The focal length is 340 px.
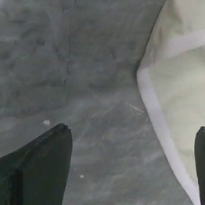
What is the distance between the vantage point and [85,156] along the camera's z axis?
191 millimetres

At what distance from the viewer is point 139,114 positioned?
18.6cm

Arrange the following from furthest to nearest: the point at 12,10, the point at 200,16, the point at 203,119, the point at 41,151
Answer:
the point at 203,119, the point at 200,16, the point at 12,10, the point at 41,151

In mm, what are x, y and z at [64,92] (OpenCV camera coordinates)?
(-18, -5, 165)

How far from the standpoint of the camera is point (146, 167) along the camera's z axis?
210mm

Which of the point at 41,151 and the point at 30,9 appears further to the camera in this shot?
the point at 30,9

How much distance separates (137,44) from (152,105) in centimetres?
3.9

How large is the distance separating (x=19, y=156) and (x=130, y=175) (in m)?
0.114

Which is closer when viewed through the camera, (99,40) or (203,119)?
(99,40)

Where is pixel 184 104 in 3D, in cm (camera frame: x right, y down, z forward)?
(4.8, 0.1, 19.0)

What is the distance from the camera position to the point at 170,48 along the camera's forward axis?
168mm

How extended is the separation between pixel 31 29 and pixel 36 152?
0.058 m

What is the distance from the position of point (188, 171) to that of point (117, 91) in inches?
3.46

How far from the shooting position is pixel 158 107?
0.611 ft

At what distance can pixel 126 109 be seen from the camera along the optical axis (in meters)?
0.181

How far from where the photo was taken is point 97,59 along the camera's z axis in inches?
6.32

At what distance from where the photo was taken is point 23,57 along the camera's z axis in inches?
5.92

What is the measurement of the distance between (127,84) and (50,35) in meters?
0.047

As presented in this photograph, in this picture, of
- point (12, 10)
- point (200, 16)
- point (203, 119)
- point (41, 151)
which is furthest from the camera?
point (203, 119)

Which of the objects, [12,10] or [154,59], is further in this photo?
[154,59]

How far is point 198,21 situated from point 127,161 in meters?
0.091

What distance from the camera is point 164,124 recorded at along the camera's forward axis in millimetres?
195

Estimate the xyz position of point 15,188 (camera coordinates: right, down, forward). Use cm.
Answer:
(-2.1, 2.2, 8.9)
